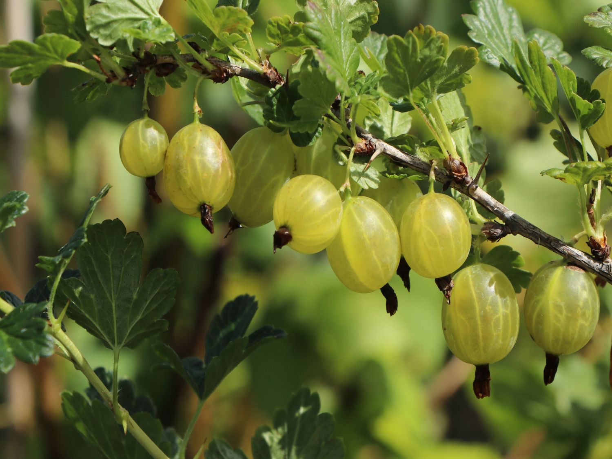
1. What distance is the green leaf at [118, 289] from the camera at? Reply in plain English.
Somewhere near 219 mm.
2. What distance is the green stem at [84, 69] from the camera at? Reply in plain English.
Somewhere near 187 mm.
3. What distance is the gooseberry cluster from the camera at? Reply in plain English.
Somewhere near 191 mm.
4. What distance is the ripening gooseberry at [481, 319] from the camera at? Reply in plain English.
Somewhere near 200 mm.
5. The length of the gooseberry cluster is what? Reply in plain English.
Maybe 107 mm.
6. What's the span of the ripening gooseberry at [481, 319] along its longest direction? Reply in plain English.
29 mm.
